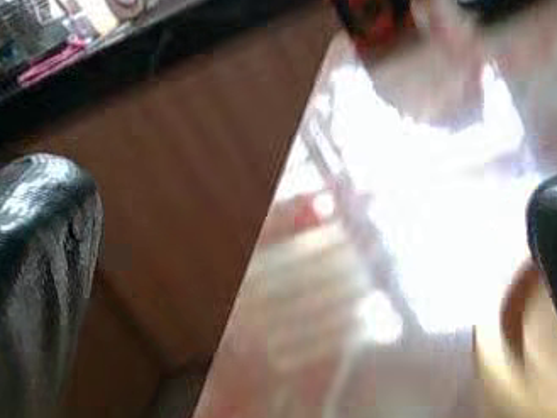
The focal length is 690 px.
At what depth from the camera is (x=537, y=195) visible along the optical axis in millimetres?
104

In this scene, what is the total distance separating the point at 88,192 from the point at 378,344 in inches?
9.29

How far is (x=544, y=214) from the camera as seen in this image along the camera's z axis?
99 mm

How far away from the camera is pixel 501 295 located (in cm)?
21.3

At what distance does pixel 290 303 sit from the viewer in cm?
38.2

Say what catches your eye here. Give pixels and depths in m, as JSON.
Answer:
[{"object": "bowl", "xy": [549, 369], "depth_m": 0.191}]

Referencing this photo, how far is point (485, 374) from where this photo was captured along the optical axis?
19.6cm

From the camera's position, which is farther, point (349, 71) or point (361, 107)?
point (349, 71)

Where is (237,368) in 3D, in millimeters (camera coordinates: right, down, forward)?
(-20, 80, 354)

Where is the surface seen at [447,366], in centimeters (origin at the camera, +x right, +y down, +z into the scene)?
(6.9, 6.3, 28.2)

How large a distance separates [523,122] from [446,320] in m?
0.184

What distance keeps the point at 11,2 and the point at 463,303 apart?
1.638 m

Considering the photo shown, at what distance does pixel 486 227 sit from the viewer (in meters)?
0.353

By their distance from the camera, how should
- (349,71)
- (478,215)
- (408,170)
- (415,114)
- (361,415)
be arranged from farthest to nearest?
(349,71)
(415,114)
(408,170)
(478,215)
(361,415)

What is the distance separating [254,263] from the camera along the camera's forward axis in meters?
0.445

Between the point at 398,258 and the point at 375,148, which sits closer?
the point at 398,258

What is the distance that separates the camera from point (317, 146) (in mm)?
578

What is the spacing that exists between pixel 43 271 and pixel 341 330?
26.9 cm
